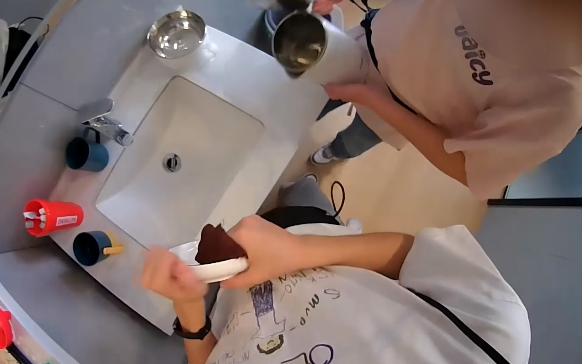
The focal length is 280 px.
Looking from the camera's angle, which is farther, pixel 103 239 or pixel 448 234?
pixel 103 239

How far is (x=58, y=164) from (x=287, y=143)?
607 mm

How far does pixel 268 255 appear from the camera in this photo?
0.360 metres

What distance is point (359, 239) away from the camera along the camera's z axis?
398mm

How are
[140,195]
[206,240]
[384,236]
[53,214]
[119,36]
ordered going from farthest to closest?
[140,195], [119,36], [53,214], [384,236], [206,240]

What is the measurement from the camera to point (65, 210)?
543 mm

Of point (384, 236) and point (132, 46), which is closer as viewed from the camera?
point (384, 236)

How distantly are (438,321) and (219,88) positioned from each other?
27.09 inches

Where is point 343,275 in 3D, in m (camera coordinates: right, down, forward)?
(0.072, 0.118, 0.348)

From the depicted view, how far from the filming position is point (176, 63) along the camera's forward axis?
26.99 inches

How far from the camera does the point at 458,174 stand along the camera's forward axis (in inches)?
19.35

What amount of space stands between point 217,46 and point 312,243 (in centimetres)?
59.2

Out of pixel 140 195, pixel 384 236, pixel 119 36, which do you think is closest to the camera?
pixel 384 236

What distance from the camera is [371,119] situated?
0.761 m

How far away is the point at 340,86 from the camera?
1.957ft

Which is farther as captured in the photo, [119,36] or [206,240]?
[119,36]

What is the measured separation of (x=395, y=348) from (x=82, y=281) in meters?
0.779

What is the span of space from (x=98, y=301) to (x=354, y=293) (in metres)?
0.667

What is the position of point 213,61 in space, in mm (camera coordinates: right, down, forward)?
(-196, -329, 692)

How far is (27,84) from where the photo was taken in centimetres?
33.0

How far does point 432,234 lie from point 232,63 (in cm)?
61.4

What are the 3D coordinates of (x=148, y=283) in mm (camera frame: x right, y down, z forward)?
(-184, 136, 322)

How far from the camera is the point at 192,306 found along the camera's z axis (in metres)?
0.366
